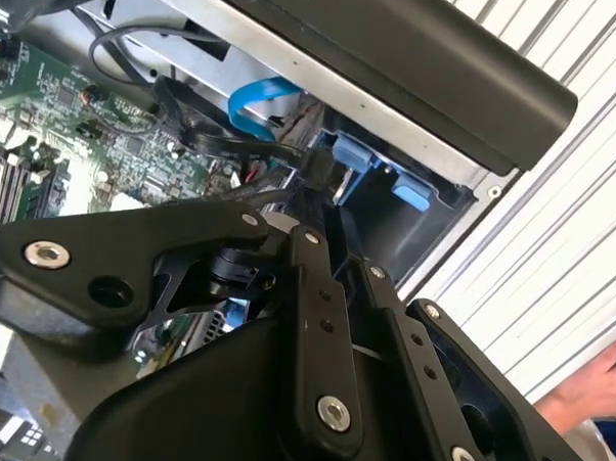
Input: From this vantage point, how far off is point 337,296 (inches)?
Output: 3.8
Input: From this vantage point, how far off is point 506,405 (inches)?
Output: 3.5
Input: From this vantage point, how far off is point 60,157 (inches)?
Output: 12.8
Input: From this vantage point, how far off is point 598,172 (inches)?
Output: 12.3
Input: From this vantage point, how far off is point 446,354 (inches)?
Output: 4.2
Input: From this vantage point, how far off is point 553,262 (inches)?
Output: 13.8
